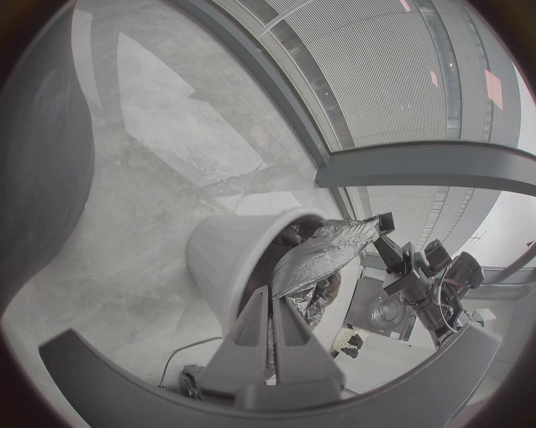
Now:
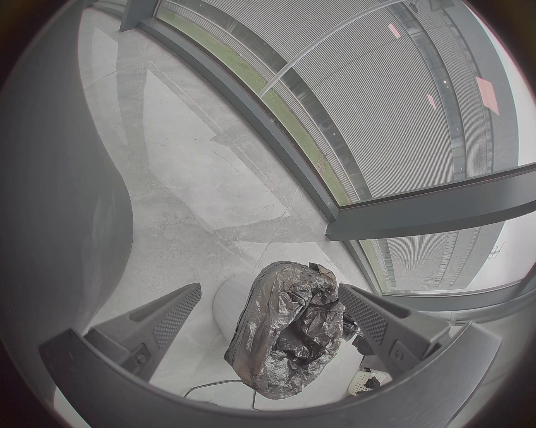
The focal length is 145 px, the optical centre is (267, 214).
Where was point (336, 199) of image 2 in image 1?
[328, 144]
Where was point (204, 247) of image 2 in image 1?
[176, 176]
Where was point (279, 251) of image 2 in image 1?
[265, 189]
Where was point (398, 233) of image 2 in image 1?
[392, 181]
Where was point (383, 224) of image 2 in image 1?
[377, 170]
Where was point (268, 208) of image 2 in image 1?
[252, 139]
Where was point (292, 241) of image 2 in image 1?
[279, 180]
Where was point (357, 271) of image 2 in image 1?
hidden
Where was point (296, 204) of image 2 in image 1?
[284, 141]
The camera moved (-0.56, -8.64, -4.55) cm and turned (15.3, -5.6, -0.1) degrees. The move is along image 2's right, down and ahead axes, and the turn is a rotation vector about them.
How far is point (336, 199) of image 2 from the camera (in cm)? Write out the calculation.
In image 1: (328, 144)
Lens distortion: too large to triangulate
Depth ≈ 68.2 cm
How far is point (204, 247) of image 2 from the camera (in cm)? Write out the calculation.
In image 1: (176, 176)
Lens distortion: too large to triangulate
Depth ≈ 33.9 cm
